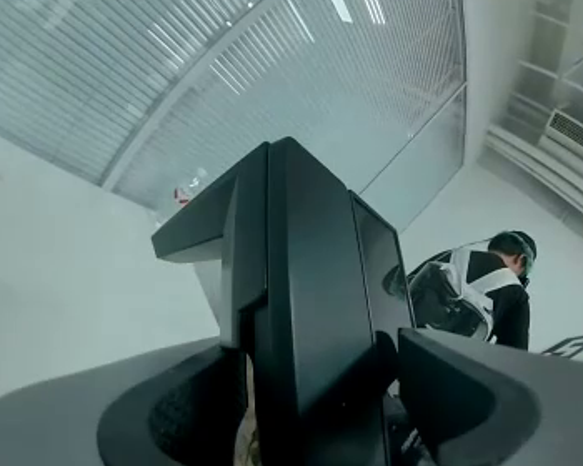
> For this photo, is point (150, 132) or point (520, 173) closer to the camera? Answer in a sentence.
Measured from the camera, the closer of point (150, 132) and point (520, 173) is point (150, 132).
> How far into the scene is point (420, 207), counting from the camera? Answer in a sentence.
Point (420, 207) appears at a camera distance of 7.2 feet.
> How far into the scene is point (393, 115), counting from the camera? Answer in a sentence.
The distance from the camera to point (393, 115) is 3.8 feet.
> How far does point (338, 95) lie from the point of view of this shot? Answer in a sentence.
The distance from the camera to point (338, 95) is 3.1 feet.
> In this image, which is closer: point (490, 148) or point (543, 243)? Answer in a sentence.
In the depth comparison of point (490, 148) and point (543, 243), the closer one is point (543, 243).
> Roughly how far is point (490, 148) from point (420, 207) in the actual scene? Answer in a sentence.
The Euclidean distance from point (490, 148) to point (420, 207) measures 4.0 feet.
